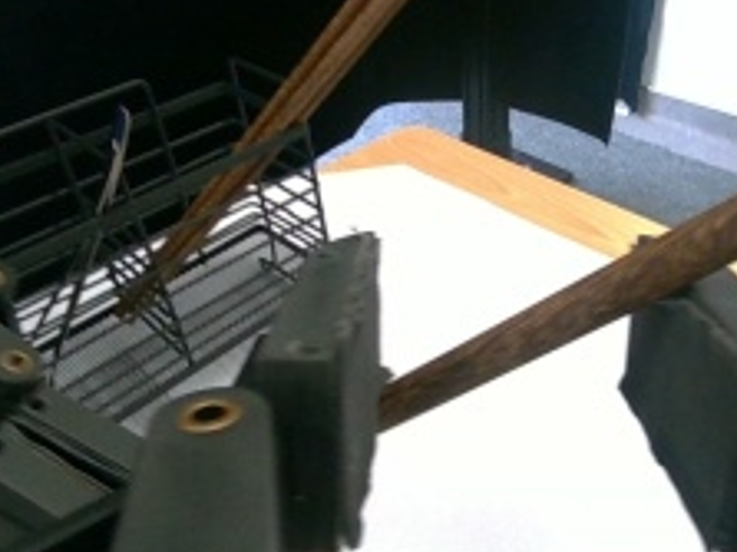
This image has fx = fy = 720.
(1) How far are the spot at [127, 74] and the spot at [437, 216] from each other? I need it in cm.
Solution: 84.5 centimeters
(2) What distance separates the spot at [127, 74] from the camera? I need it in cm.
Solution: 118.2 centimeters
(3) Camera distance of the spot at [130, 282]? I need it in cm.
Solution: 40.7 centimeters
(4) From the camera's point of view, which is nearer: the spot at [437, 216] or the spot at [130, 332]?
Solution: The spot at [130, 332]
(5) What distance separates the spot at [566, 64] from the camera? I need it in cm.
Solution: 143.1 centimeters
